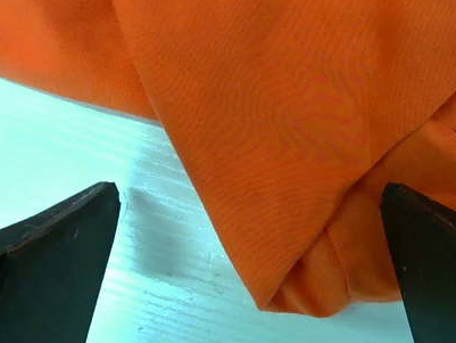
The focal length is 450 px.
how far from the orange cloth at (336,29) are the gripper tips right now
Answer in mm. 60mm
